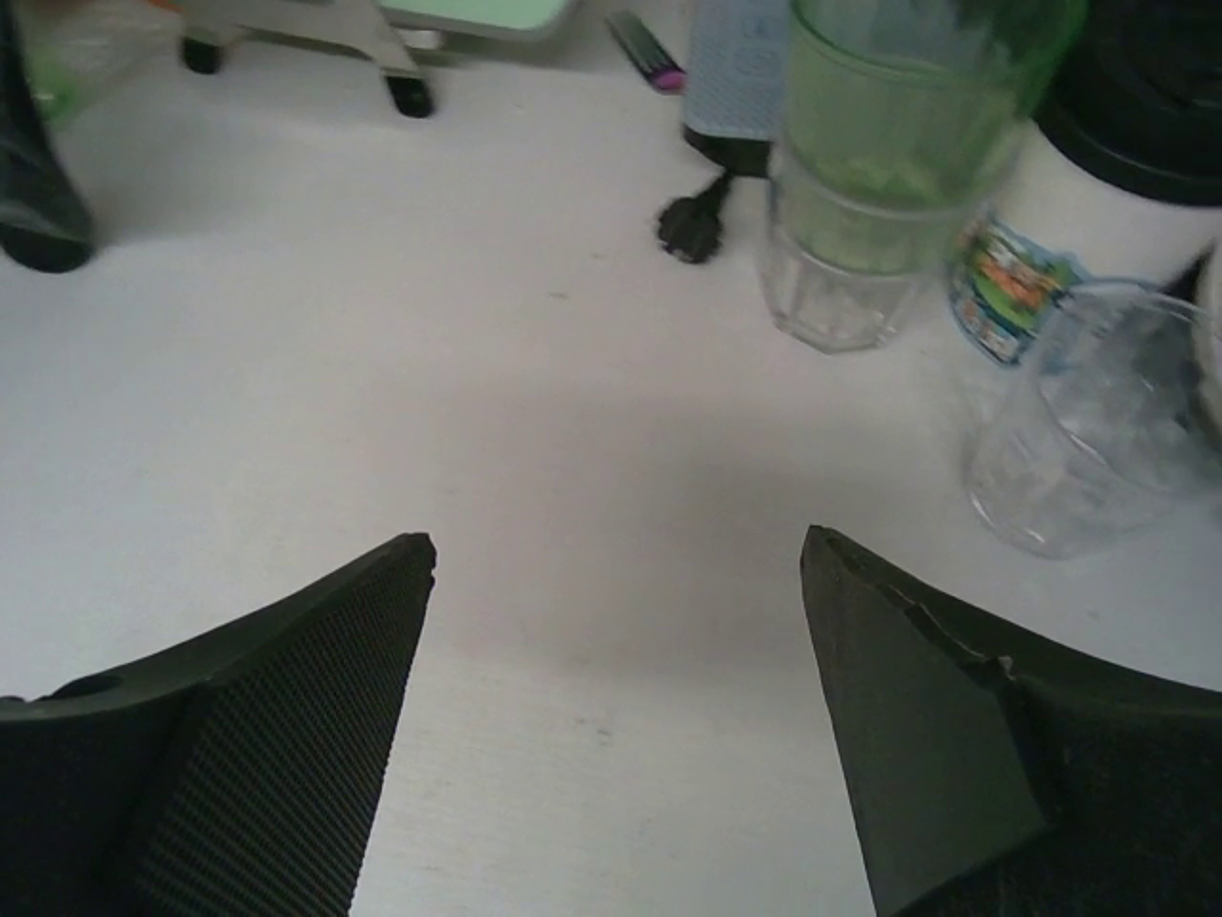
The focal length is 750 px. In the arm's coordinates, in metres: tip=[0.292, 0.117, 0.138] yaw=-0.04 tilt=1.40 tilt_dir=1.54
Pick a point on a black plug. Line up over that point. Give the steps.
Black plug: at (690, 224)
Spot straight below the gripper: (619, 698)
Offset right in the picture ≈ 0.032 m
Offset up in the picture ≈ 0.194 m
Picture right, in the arm's axes = (cos(yaw), sin(yaw)) = (cos(-0.04), sin(-0.04)) = (0.999, -0.040)
Picture up, in the arm's axes = (-sin(yaw), cos(yaw)) = (0.040, 0.999)
Move = offset right * picture right + offset up * picture up = 0.032 * (0.999, -0.040) + 0.194 * (0.040, 0.999) = (0.040, 0.193) m
New position = tip + move = (0.292, 0.117) + (0.040, 0.193) = (0.332, 0.310) m
Length of the move = sqrt(0.040^2 + 0.193^2) = 0.197 m
Lined up already (within 0.02 m)? 0.197 >= 0.02, so no
